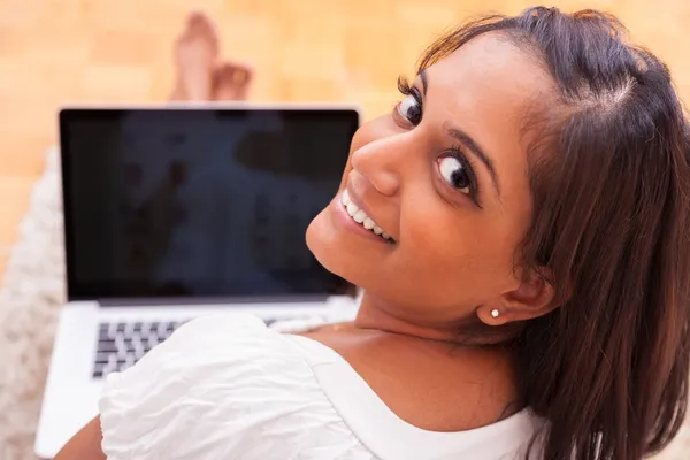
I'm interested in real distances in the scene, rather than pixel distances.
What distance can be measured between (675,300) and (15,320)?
3.92 feet

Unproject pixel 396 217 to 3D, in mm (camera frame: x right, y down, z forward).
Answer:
(41, -10, 679)

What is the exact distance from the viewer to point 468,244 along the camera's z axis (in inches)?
25.7

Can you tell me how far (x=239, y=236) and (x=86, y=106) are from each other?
0.93ft

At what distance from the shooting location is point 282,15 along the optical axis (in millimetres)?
2332

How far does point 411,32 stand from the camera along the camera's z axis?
2.36 meters

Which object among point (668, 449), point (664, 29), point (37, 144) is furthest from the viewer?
point (664, 29)

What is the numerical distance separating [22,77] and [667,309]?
1778mm

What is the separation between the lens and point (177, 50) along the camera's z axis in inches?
70.0

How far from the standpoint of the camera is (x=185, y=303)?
1268 mm

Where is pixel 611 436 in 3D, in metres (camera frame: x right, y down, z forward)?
(0.23, 0.18, 0.72)

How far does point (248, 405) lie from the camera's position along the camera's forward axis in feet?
2.08

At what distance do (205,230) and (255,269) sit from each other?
95 mm

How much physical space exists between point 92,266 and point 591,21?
0.80m

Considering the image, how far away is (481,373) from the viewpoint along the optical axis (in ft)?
2.35

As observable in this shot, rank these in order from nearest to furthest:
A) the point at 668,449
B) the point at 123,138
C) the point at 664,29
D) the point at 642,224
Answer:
the point at 642,224 < the point at 123,138 < the point at 668,449 < the point at 664,29

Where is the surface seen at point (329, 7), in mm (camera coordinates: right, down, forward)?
(-44, -627, 2387)

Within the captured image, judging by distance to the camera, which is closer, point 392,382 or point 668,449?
point 392,382

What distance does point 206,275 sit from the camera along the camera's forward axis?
1.26 meters

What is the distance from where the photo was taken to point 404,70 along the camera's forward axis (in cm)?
220

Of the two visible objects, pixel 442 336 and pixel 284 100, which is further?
pixel 284 100

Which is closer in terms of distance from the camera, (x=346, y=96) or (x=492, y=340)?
(x=492, y=340)

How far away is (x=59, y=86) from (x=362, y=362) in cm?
161
